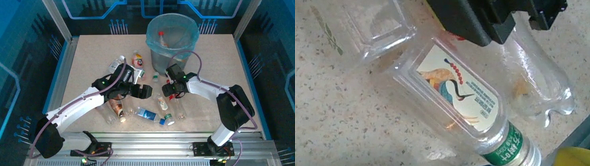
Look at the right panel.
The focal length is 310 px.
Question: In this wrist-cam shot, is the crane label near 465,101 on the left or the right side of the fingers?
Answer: Right

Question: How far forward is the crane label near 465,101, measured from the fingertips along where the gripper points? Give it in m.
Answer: 0.123 m

